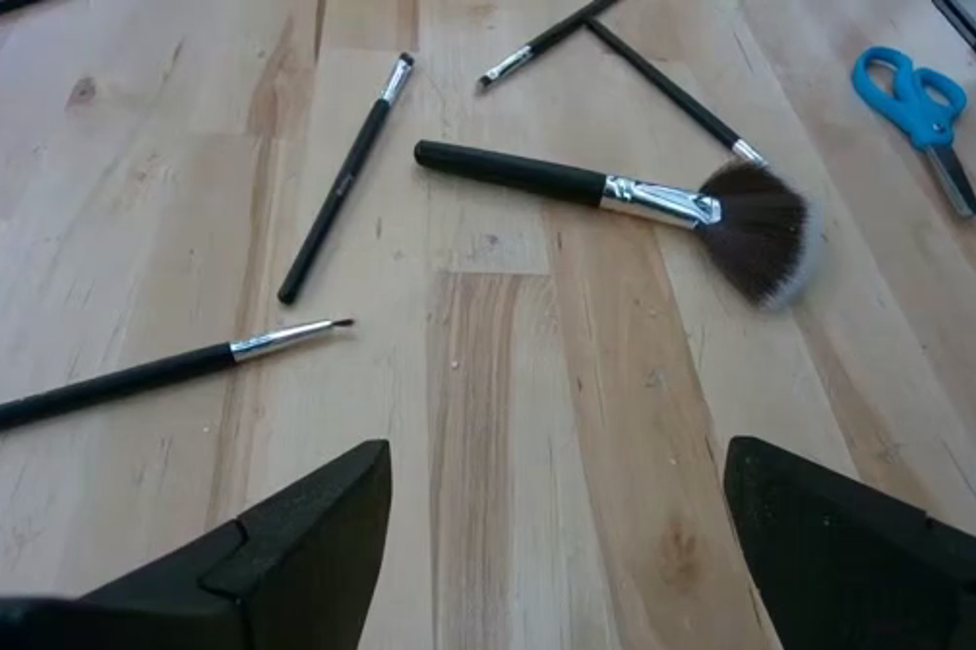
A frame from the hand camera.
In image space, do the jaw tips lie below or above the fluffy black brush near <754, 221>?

In the camera image, the jaw tips are below the fluffy black brush near <754, 221>.

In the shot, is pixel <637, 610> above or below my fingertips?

Pixel <637, 610> appears below the fingertips in the shot.

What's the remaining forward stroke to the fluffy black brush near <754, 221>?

The fluffy black brush near <754, 221> is 13.2 centimeters ahead.

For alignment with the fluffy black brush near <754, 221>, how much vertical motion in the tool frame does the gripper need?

Offset is 2.4 centimeters up.

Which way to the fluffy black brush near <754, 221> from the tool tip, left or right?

Right, no doubt.

